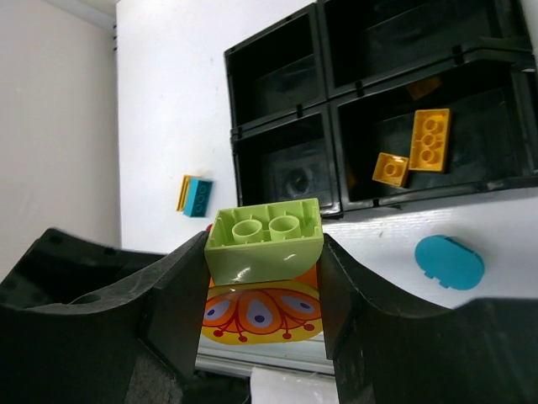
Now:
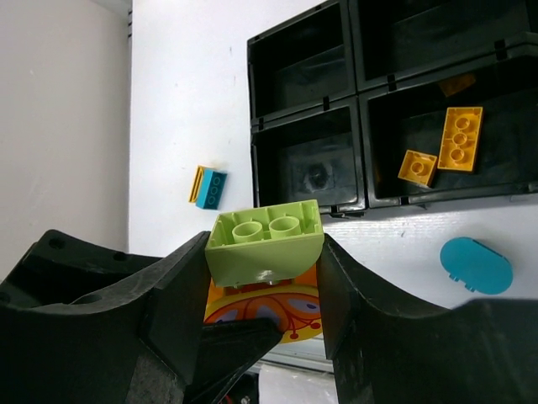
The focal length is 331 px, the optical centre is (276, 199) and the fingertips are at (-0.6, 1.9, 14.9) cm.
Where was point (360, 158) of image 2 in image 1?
[333, 163]
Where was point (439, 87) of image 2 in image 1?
[407, 91]
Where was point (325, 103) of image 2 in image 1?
[299, 110]
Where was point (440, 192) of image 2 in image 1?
[411, 192]
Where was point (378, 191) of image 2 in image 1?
[351, 194]
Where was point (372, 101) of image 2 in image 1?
[342, 107]
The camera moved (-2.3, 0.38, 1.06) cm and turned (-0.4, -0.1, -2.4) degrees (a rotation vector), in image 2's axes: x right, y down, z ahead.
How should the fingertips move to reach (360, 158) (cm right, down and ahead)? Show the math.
Same point in image 1: (333, 163)
Lens distortion: small
Without the rotation = (333, 163) rotated by (0.4, 0.1, 2.4) degrees = (335, 163)
Parallax in x = 335 - 360 = -25 px
Pixels from centre = 335 - 276 = 59 px
Depth = (focal length * move right - pixels from centre * move ahead) / parallax = (331 * (-2.3) - 59 * 1.06) / (-25) = (-761.3 - 62.54) / (-25) = -823.84 / (-25) = 33.0 cm
Right of the camera = (x - centre x) * depth / focal length = (360 - 276) * 33.0 / 331 = 8.4 cm
Down from the camera = (y - centre y) * depth / focal length = (158 - 199) * 33.0 / 331 = -4.1 cm
From the fingertips = (right, down, depth) - fingertips = (8.4, -4.1, 33.0) - (-0.6, 1.9, 14.9) = (9.0, -6.0, 18.1) cm
Would the fingertips close on that exact spot? no
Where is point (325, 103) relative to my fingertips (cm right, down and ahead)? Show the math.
Same point in image 1: (299, 110)
Lens distortion: small
Without the rotation = (299, 110) rotated by (0.4, 0.1, 2.4) degrees = (303, 109)
Parallax in x = 303 - 325 = -22 px
Pixels from centre = 303 - 276 = 27 px
Depth = (focal length * move right - pixels from centre * move ahead) / parallax = (331 * (-2.3) - 27 * 1.06) / (-22) = (-761.3 - 28.62) / (-22) = -789.92 / (-22) = 35.9 cm
Right of the camera = (x - centre x) * depth / focal length = (325 - 276) * 35.9 / 331 = 5.3 cm
Down from the camera = (y - centre y) * depth / focal length = (103 - 199) * 35.9 / 331 = -10.4 cm
From the fingertips = (right, down, depth) - fingertips = (5.3, -10.4, 35.9) - (-0.6, 1.9, 14.9) = (5.9, -12.3, 21.0) cm
Would the fingertips close on that exact spot? no
